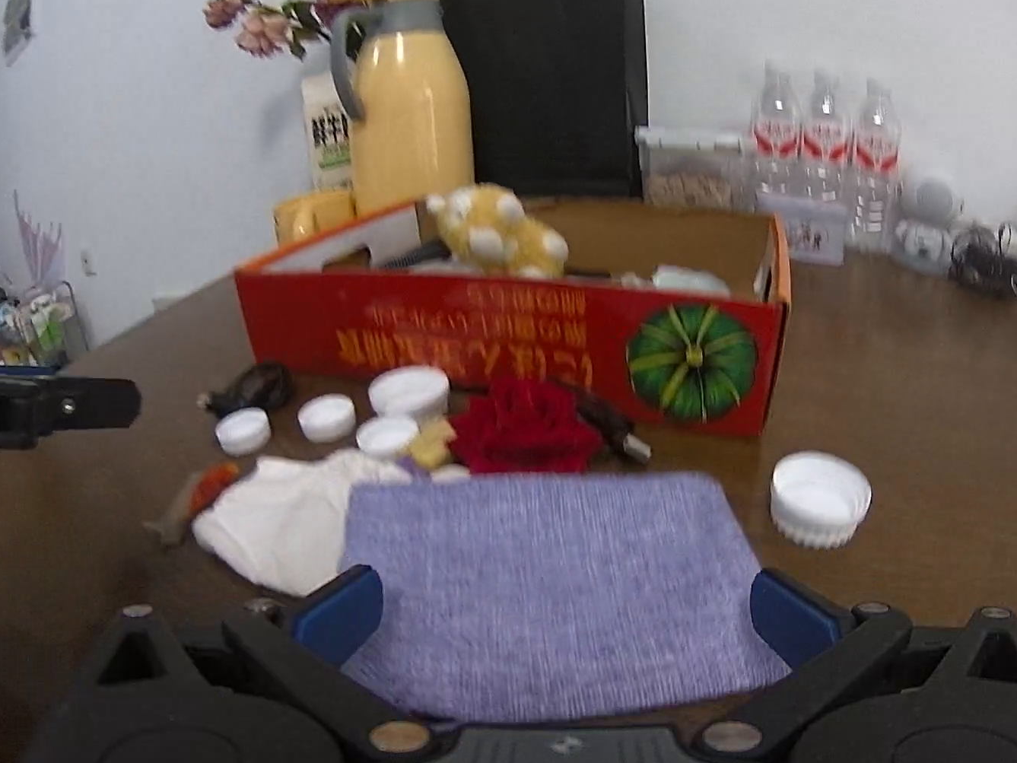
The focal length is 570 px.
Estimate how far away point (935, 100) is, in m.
0.50
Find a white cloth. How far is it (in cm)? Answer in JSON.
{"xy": [278, 525], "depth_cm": 20.1}
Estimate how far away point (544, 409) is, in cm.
22.7
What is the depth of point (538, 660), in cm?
15.9
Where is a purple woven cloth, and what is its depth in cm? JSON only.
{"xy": [539, 597], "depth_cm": 18.0}
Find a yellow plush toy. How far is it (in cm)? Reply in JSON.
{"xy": [484, 226], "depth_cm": 34.1}
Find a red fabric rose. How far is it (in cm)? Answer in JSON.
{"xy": [527, 425], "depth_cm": 22.3}
